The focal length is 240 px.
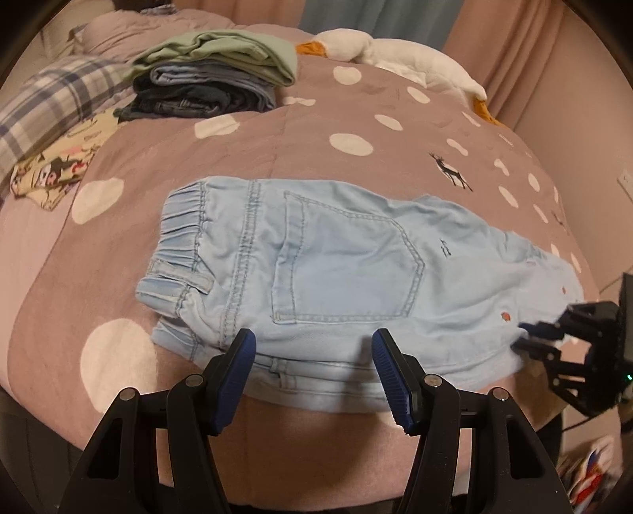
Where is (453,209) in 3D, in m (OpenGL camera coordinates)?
(0.153, 0.068, -0.236)

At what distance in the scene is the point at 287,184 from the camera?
19.1 cm

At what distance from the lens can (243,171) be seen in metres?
0.233

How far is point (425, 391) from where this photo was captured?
0.228 feet

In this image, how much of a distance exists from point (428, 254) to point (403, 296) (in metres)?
0.047

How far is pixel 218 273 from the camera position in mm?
131

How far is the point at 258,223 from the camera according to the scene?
0.509 feet

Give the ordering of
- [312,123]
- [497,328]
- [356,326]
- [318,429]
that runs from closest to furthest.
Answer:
[318,429] → [356,326] → [497,328] → [312,123]

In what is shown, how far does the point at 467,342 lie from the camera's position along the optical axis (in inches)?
6.11

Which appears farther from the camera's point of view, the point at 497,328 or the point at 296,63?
the point at 296,63

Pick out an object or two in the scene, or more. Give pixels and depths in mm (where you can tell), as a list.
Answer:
- dotted mauve blanket [276, 150]: 268 mm
- printed cloth [55, 174]
- white goose plush [395, 51]
- plaid pillow [52, 103]

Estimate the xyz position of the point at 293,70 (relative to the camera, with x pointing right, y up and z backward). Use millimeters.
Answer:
(-35, 309, -284)

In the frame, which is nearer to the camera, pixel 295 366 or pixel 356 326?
pixel 295 366

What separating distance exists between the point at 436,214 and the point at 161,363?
274mm

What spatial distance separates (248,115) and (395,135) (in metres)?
0.264

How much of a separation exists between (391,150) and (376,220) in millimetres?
219

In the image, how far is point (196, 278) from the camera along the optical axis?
0.398 ft

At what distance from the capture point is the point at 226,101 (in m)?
0.286
